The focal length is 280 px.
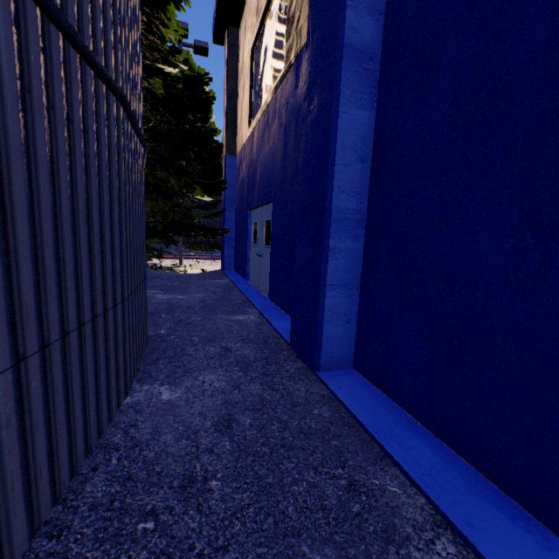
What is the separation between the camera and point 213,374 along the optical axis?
3305 millimetres

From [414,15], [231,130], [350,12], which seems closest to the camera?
[414,15]

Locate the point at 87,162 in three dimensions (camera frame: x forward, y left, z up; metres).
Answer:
(1.93, 1.32, 0.81)

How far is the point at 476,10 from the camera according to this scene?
2.00 m

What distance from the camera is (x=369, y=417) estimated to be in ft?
8.41

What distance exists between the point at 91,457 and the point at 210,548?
1.14 m

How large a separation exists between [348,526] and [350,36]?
4136 millimetres

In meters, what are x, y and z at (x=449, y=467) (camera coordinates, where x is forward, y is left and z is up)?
(2.02, -1.23, -1.36)

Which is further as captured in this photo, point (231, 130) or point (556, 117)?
point (231, 130)

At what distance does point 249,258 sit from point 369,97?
737 centimetres

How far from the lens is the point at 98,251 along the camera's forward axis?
211 centimetres

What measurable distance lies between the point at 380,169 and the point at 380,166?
0.09 ft

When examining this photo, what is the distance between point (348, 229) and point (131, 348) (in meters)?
2.70

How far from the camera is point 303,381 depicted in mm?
3242

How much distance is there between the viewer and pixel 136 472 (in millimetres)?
1903

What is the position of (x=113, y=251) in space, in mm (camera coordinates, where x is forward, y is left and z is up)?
(2365, 1408, 240)

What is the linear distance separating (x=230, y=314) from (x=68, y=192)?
170 inches

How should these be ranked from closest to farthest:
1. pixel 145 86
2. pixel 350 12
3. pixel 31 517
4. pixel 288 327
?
1. pixel 31 517
2. pixel 350 12
3. pixel 288 327
4. pixel 145 86

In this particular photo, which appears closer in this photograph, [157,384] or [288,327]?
[157,384]

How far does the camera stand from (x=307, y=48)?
3.61 m

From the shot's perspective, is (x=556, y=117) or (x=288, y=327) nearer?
(x=556, y=117)

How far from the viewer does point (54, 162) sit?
1574 millimetres

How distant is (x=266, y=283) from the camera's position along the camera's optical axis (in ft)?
25.7
